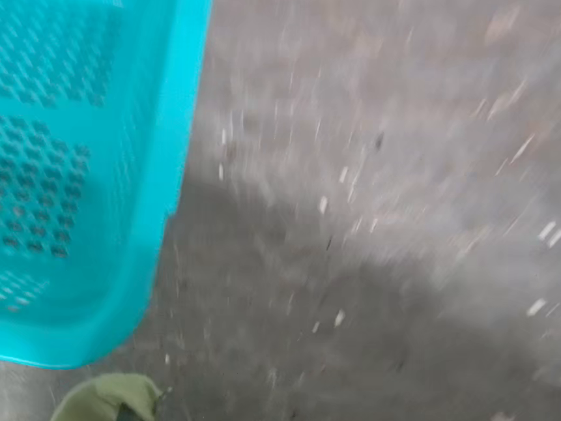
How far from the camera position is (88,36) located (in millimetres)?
286

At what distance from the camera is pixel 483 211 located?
14.78 inches

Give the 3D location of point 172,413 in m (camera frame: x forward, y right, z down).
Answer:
(0.089, -0.023, 0.039)

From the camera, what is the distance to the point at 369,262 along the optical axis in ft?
1.083

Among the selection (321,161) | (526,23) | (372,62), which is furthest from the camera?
(526,23)

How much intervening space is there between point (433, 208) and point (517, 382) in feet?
0.374

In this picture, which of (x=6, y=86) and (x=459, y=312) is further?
(x=459, y=312)

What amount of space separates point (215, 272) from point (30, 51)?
193mm

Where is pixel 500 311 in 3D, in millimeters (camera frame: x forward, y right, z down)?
(357, 139, 63)

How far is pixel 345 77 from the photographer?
365mm

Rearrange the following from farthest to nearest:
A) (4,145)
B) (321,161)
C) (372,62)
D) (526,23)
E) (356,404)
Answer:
(526,23) → (372,62) → (321,161) → (356,404) → (4,145)

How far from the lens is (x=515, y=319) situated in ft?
1.181

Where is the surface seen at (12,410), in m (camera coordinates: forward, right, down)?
(0.223, -0.152, 0.108)

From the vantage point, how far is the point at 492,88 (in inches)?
16.24

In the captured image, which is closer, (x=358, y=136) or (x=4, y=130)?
(x=4, y=130)

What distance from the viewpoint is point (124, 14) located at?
0.297 metres

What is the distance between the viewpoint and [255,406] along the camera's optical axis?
27.7 cm

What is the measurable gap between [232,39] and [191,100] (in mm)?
164

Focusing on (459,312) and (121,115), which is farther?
(459,312)

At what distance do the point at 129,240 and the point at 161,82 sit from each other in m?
0.070

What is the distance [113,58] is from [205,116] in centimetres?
7.7

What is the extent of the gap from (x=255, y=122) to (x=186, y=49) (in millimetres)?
130

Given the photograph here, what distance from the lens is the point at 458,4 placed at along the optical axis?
0.426m
